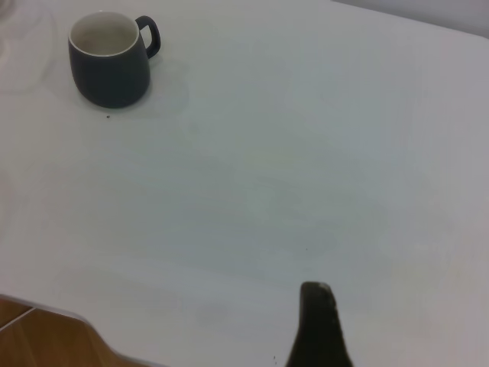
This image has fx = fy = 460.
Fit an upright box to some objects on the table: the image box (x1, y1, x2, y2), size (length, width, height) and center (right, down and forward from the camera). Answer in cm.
- dark gray mug: [69, 11, 160, 108]; [12.1, 8.1, 8.6]; [-15.3, -15.4, 58.1] cm

